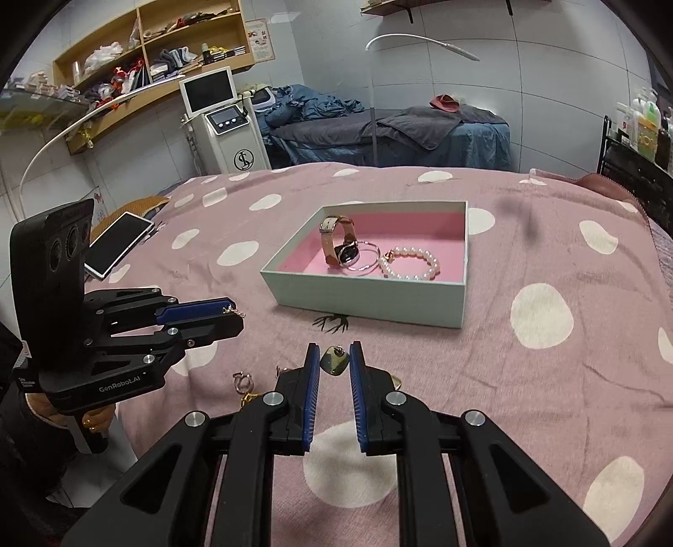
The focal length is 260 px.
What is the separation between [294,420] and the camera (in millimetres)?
73

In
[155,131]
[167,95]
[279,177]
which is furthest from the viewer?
[155,131]

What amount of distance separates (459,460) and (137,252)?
703 mm

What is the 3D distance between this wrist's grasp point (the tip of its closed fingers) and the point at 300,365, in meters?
0.097

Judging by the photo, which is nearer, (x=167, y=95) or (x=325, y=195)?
(x=325, y=195)

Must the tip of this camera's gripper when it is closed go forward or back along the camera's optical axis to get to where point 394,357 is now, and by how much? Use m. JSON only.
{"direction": "forward", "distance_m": 0.066}

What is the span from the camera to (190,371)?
215mm

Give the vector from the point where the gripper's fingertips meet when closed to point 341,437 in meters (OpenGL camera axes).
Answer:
(0.002, -0.067, -0.023)

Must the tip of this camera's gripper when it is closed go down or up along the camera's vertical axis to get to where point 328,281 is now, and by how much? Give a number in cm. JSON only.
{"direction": "up", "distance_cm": 3.8}

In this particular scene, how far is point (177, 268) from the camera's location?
0.391 metres

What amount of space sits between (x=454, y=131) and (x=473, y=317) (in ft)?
2.693

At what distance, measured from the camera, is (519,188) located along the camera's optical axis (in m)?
0.320

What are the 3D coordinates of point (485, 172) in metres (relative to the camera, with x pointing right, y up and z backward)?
(0.298, 0.221, -0.419)

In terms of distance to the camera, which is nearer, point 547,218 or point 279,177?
point 547,218

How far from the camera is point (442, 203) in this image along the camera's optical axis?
10.84 inches

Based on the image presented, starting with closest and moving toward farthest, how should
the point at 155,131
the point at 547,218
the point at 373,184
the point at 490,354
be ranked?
the point at 490,354
the point at 547,218
the point at 373,184
the point at 155,131

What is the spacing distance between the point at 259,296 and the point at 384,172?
0.374m

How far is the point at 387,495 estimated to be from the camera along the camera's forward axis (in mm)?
111

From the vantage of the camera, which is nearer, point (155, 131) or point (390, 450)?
point (390, 450)

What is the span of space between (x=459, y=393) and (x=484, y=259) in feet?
0.522

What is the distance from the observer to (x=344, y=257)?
310 millimetres

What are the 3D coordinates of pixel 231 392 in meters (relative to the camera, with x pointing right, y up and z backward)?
(-0.093, -0.096, -0.201)

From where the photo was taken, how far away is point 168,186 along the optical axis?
61.19 inches

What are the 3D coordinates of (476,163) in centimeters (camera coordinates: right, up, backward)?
(52.4, 45.0, -78.6)

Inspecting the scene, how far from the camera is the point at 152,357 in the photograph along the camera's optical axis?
106mm

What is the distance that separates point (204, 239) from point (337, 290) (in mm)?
351

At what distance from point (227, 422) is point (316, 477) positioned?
0.329 feet
